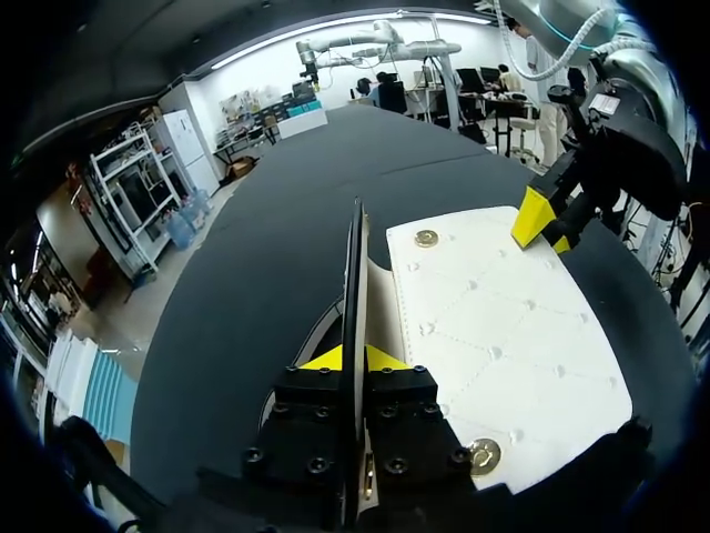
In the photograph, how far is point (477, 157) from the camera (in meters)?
0.41

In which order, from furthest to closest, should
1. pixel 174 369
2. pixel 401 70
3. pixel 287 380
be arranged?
pixel 401 70 → pixel 174 369 → pixel 287 380

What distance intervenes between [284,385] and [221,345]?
194mm

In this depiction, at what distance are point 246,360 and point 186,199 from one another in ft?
12.22

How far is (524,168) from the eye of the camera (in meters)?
0.34

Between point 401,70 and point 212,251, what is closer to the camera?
point 212,251

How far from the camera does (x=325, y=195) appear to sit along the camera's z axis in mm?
418

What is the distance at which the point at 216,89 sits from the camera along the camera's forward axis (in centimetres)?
360.0

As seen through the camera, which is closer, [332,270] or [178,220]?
[332,270]

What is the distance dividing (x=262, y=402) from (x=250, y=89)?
5.93 metres

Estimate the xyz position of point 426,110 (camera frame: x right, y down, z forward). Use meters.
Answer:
(1.604, -3.439, 4.273)

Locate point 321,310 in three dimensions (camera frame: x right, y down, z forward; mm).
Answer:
(-33, 45, 225)

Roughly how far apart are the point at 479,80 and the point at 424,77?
10.526 feet

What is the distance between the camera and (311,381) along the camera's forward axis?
0.08m

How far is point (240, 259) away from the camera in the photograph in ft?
1.11

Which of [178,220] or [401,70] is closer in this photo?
[178,220]

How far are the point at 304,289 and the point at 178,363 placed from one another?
19.5cm

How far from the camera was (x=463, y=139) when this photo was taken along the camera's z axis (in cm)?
51.3

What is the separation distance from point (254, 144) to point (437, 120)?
3.58 meters

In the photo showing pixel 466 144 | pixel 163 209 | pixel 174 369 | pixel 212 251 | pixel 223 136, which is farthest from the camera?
pixel 223 136

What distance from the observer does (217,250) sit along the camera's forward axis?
38.4 cm

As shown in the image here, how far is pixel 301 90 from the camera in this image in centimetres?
386.0

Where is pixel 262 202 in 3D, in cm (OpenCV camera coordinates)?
(-20.9, -13.9, 49.1)
